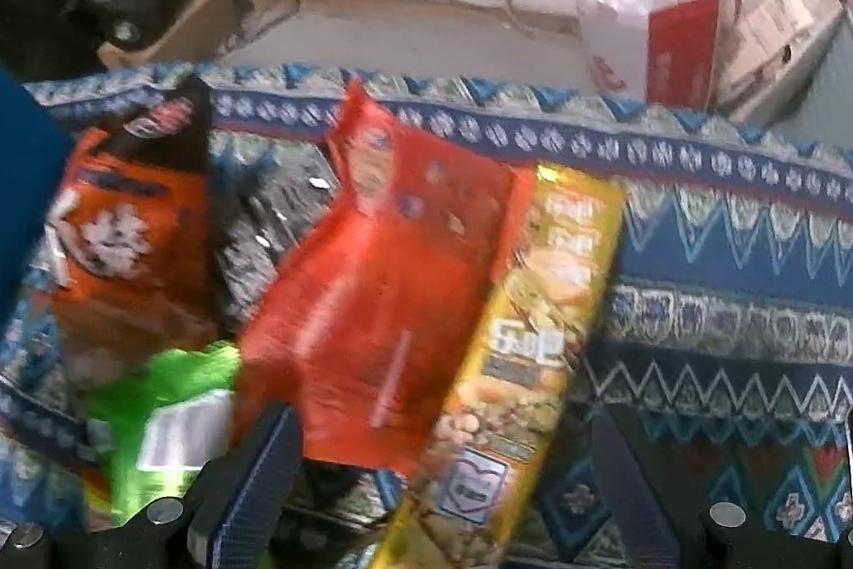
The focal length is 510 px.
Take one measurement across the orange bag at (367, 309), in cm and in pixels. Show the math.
Actual span ≈ 13.4 cm
Edges: (305, 453), (441, 140)
Apparent span = √((441 − 305)² + (453 − 140)²) = 341 px
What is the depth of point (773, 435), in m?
0.20
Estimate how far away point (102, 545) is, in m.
0.06
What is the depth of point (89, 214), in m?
0.16
